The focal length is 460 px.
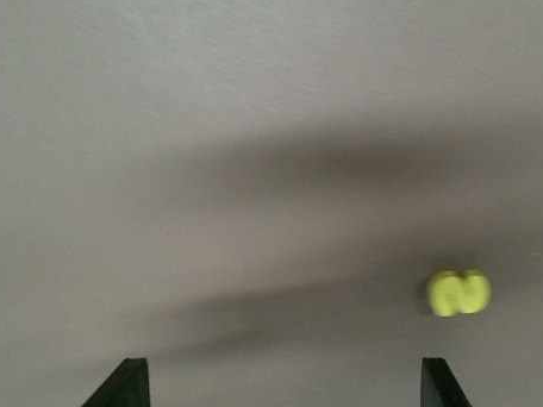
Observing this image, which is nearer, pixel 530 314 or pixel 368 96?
pixel 368 96

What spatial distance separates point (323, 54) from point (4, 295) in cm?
18.3

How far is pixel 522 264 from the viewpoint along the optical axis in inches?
8.18

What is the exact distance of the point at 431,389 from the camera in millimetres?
131

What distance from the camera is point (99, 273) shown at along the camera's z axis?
0.723 feet

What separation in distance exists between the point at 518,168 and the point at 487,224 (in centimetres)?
2.9

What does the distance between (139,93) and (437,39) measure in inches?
4.99

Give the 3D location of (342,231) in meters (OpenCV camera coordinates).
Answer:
(0.032, 0.013, 0.209)

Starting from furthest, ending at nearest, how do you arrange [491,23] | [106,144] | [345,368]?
[345,368] → [106,144] → [491,23]

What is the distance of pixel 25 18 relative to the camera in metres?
0.194

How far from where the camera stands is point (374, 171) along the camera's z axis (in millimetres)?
201

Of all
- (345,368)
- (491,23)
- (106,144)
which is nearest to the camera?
(491,23)

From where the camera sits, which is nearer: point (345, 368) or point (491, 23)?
point (491, 23)

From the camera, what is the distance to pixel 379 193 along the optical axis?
20.3 cm

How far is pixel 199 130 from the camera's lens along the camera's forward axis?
20.1 centimetres

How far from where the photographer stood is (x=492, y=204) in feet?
0.660

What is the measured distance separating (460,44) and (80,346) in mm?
222

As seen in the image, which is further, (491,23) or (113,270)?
(113,270)

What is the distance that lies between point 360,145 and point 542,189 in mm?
86

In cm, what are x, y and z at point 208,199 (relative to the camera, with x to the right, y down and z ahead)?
(-2.7, -0.2, 20.8)

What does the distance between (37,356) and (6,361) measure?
0.050 feet

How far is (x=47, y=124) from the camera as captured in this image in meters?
0.204

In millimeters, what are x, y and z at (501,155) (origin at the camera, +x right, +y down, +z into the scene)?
(102, -21, 196)
